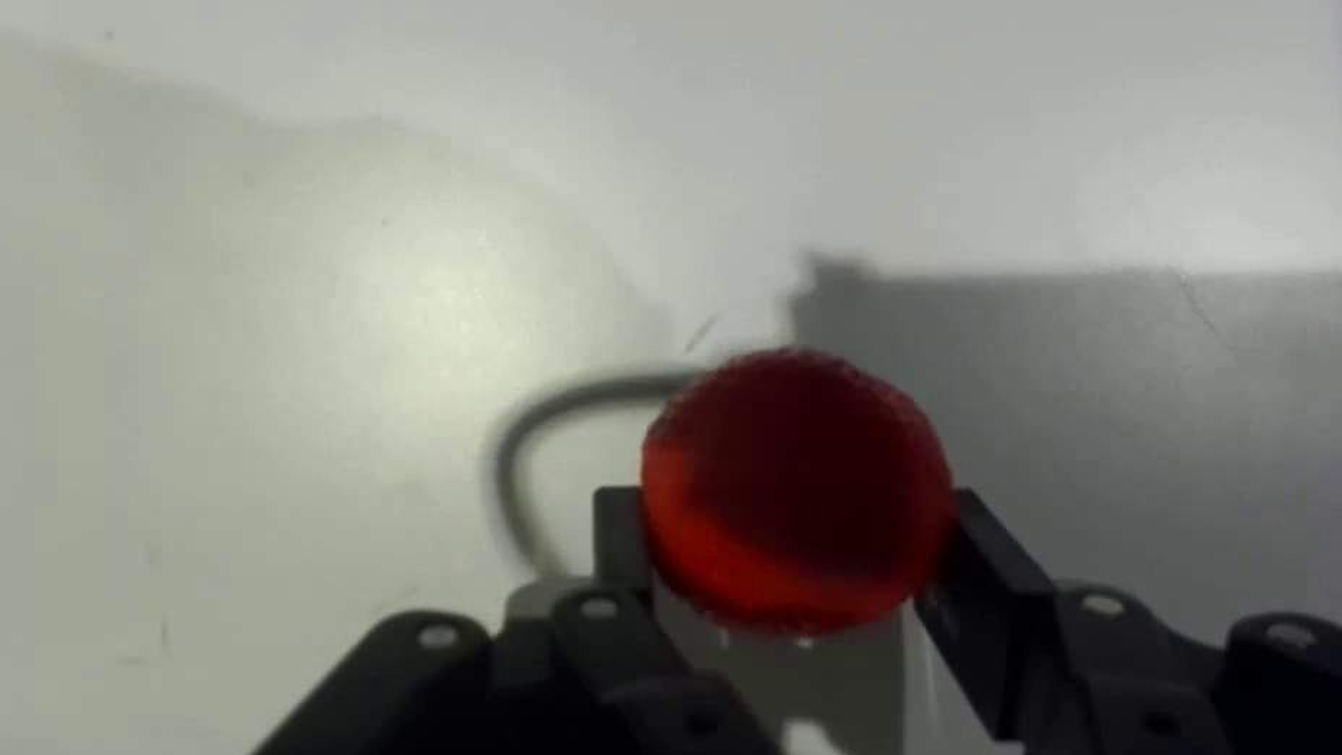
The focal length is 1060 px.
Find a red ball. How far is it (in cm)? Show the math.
Position in the image: (796, 480)
Opposite edges: (647, 521), (948, 464)
Span in the image = √((948 - 647)² + (521 - 464)²) = 306 px
Physical span ≈ 4.3 cm
Depth = focal length × physical span / span in the image = 1060 × 4.3 / 306 = 14.9 cm
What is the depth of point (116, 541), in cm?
22.6
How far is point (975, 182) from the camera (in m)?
0.20
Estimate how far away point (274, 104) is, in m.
0.21
